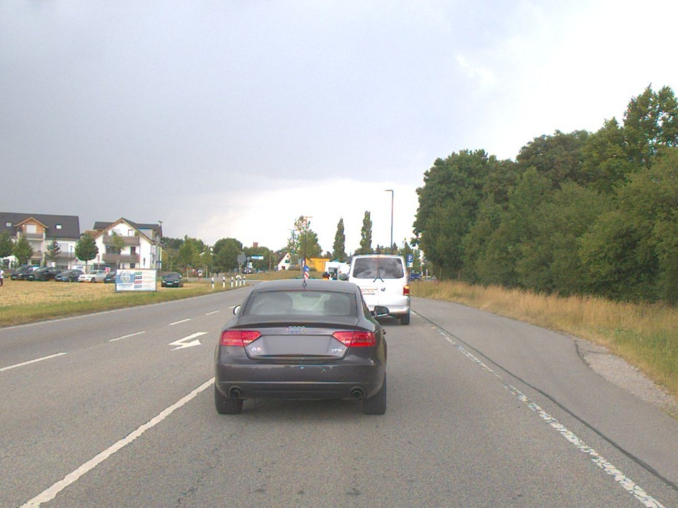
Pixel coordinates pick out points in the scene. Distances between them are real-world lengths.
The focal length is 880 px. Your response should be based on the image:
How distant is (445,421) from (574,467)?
219cm

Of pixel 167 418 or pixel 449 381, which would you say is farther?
pixel 449 381

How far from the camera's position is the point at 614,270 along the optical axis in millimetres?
38005

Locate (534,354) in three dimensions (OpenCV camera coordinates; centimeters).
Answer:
(374, 184, 1677)

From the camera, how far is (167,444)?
8002mm

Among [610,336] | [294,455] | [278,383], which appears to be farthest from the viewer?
[610,336]

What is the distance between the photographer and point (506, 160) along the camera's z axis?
7603 cm

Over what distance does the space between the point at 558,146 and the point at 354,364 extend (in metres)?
67.1

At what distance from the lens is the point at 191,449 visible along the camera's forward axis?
7646 mm

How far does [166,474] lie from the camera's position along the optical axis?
22.3 ft

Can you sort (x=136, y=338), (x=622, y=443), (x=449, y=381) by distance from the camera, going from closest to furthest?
(x=622, y=443) < (x=449, y=381) < (x=136, y=338)

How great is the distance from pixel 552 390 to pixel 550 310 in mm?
19551

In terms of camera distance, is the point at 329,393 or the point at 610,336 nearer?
the point at 329,393

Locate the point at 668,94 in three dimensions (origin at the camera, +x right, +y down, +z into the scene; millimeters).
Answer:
(20368, -9417, 53868)

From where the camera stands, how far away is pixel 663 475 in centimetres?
662

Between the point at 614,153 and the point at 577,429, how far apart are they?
47.9 m

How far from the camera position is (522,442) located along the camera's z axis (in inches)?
312

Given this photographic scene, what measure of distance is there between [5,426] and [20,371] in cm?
515

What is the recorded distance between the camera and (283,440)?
806cm

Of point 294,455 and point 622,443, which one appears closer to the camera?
point 294,455

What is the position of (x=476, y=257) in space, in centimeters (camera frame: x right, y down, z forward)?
(996, 21, 6351)

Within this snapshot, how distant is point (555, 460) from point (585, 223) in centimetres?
3709

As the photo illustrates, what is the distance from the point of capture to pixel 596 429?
28.3 feet
